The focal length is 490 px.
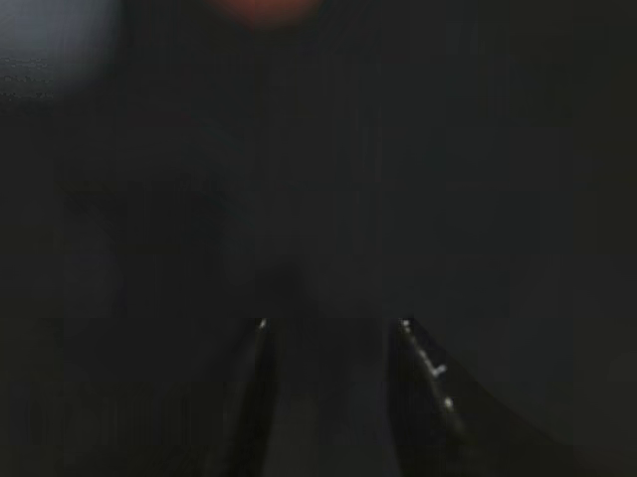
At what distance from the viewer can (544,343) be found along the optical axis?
206 mm

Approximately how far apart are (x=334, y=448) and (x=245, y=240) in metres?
0.096

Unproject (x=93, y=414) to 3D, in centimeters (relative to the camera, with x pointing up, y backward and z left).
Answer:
(-8.2, -21.0, 9.6)

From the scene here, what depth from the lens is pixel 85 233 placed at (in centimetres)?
22.9

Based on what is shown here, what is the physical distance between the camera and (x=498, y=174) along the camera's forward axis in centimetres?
22.5

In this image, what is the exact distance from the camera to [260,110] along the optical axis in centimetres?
24.0

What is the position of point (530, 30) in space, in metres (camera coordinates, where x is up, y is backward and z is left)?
(0.094, -0.241, -0.103)

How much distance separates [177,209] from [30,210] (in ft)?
0.230

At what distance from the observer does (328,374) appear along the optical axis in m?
0.208

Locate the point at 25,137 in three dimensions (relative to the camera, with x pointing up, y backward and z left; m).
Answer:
(0.042, -0.244, 0.145)

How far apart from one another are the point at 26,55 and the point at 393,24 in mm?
180

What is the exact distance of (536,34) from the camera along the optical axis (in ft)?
0.786

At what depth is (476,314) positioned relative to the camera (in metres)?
0.210

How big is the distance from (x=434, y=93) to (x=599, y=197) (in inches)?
3.45

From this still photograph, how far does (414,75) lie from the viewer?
24.1 cm

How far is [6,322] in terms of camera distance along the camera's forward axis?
22.1 cm

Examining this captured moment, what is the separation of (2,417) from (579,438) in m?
0.241

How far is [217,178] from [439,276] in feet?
0.367
